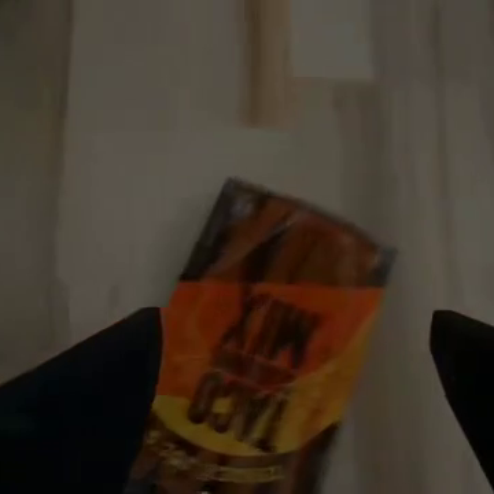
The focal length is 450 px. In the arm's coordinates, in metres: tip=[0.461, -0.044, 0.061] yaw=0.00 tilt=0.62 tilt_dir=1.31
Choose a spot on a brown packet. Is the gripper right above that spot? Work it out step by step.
Brown packet: at (271, 310)
Where the gripper would land: (261, 334)
Gap right in the image ≈ 0.003 m
Gap up in the image ≈ 0.009 m
Image right, in the arm's axes = (cos(yaw), sin(yaw)) = (cos(0.00), sin(0.00)) = (1.000, 0.000)
Image up, in the arm's axes = (-sin(yaw), cos(yaw)) = (0.000, 1.000)
Move = gap right · image right + gap up · image up = 0.003 · (1.000, 0.000) + 0.009 · (0.000, 1.000) = (0.003, 0.009) m
Goal = tip + move = (0.461, -0.044) + (0.003, 0.009) = (0.464, -0.035) m
Distance to move = √(0.003² + 0.009²) = 0.009 m
Lined up (within 0.02 m)? 0.009 < 0.02, so yes
